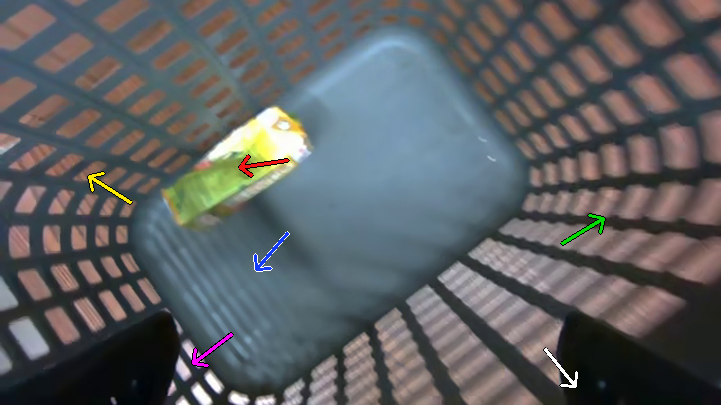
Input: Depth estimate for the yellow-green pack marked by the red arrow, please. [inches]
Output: Roughly 12.3 in
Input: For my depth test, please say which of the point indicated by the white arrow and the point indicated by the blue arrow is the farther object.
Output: The point indicated by the blue arrow
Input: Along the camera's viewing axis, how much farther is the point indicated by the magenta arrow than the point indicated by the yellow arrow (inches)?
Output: Roughly 2.3 in
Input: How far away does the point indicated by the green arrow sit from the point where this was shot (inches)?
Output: Roughly 9.2 in
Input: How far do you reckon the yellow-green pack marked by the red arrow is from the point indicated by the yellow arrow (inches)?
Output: Roughly 4.3 in
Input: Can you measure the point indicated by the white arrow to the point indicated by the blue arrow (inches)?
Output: Roughly 12.5 in
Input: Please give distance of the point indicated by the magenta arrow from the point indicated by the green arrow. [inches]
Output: Roughly 13.9 in
